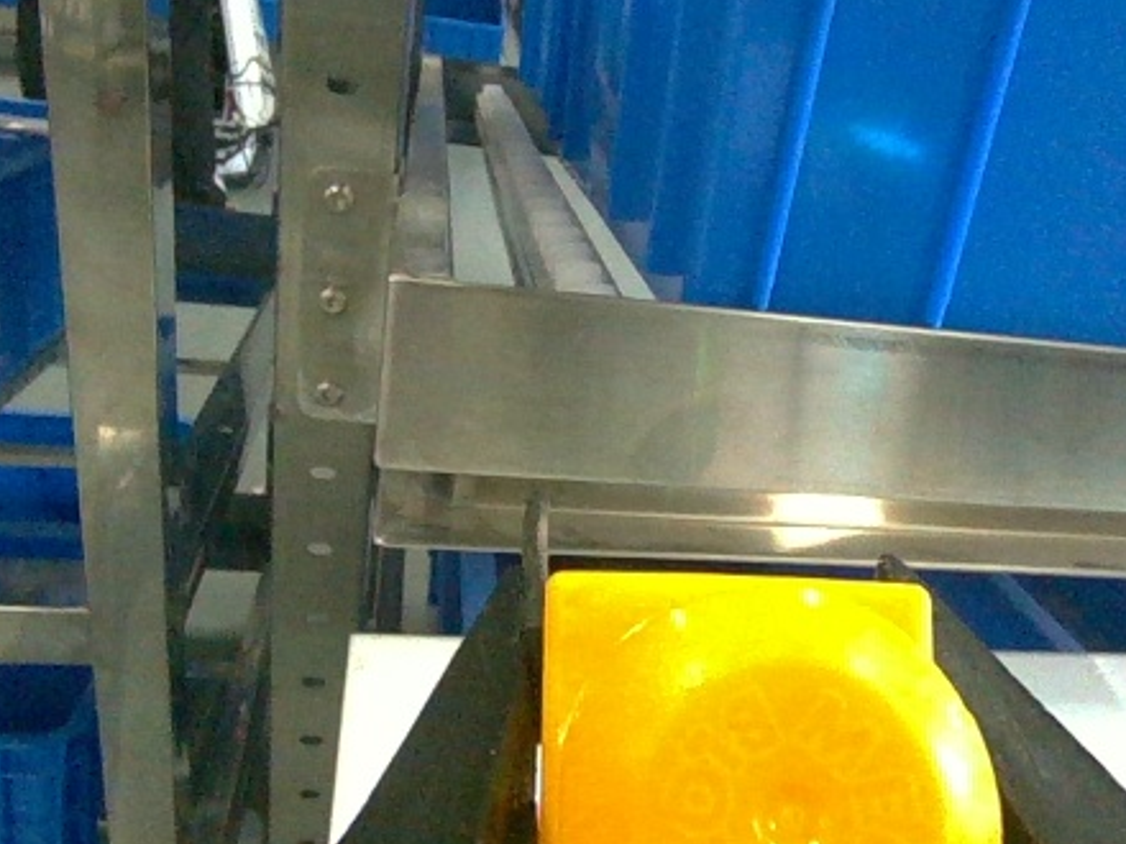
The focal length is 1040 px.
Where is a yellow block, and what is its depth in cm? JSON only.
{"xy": [769, 799], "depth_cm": 6.3}
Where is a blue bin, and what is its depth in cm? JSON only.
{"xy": [1058, 98], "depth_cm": 33.8}
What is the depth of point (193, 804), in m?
0.670
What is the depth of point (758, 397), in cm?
38.1
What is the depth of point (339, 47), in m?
0.377
